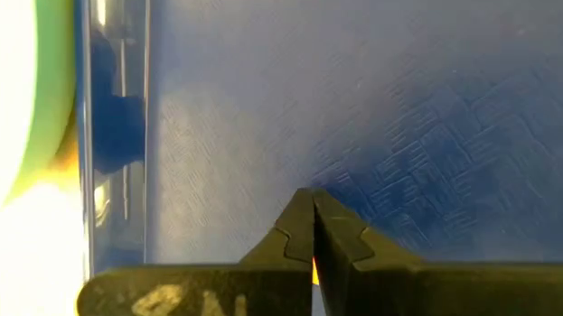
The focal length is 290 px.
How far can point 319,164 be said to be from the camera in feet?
0.344

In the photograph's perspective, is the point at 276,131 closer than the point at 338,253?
No

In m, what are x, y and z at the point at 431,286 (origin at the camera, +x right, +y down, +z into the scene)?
(0.019, 0.017, 0.037)

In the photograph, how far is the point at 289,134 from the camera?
103 millimetres

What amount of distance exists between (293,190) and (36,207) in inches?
5.78

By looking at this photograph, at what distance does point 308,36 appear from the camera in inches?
3.85

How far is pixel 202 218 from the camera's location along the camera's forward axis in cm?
12.1

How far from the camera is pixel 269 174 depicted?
10.7cm

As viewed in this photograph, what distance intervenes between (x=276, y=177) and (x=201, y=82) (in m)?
0.046

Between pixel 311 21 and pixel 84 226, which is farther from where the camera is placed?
pixel 84 226

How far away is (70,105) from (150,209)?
0.195ft

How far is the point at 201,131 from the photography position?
0.114 metres

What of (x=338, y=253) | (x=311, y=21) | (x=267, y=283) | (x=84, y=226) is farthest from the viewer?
(x=84, y=226)

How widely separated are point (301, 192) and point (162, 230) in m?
0.070

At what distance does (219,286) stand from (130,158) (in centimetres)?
11.3

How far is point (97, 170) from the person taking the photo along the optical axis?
0.134 m

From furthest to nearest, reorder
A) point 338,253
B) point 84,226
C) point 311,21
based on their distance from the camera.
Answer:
point 84,226
point 311,21
point 338,253

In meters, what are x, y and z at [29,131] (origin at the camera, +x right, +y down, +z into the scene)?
(-0.104, -0.011, 0.119)

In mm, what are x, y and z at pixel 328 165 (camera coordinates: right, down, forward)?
(17, 3, 104)

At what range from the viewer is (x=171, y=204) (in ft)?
0.415

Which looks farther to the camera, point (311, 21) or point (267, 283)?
point (311, 21)

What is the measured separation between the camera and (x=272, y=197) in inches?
4.25

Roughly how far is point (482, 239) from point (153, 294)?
9.8 cm
